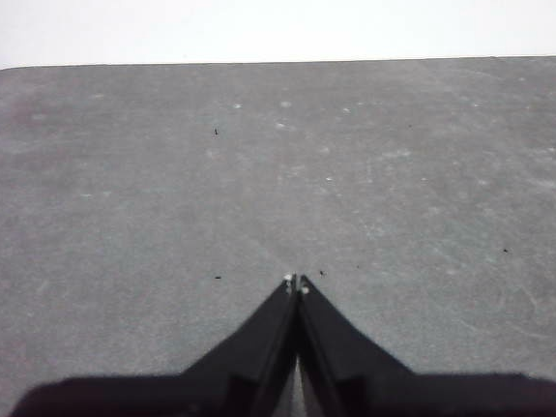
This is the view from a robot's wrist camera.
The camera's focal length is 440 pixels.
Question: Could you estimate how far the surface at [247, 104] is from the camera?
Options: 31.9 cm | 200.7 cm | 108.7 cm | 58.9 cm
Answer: 58.9 cm

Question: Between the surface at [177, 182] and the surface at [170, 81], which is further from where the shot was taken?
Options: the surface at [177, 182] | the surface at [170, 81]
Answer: the surface at [170, 81]

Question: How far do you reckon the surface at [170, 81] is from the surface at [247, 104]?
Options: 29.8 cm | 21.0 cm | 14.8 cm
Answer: 14.8 cm

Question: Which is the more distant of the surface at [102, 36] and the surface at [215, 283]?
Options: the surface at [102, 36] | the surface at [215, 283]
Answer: the surface at [102, 36]

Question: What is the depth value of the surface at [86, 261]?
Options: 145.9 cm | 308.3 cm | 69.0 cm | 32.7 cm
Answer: 32.7 cm

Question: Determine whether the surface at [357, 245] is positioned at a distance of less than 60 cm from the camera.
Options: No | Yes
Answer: Yes

